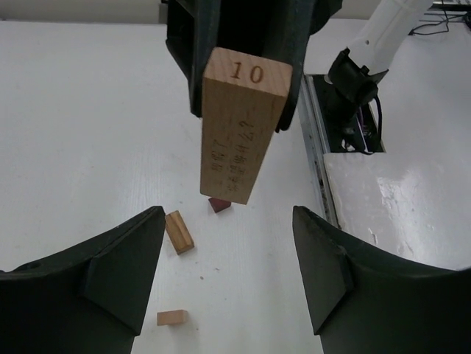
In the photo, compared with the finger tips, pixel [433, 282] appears lower.
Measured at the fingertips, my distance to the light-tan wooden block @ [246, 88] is 8.1 cm.
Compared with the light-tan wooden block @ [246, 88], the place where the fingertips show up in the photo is lower.
